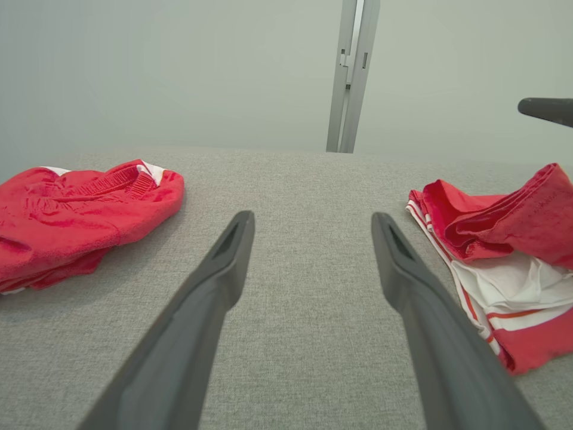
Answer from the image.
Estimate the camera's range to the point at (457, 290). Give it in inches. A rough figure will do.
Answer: 10 in
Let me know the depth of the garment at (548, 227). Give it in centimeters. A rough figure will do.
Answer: 21 cm
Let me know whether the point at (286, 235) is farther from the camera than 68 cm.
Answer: no
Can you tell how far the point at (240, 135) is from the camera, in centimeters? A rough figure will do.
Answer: 80 cm
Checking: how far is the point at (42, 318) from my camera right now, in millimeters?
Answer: 219 mm
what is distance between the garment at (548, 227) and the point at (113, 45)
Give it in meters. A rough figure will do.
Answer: 0.86 m
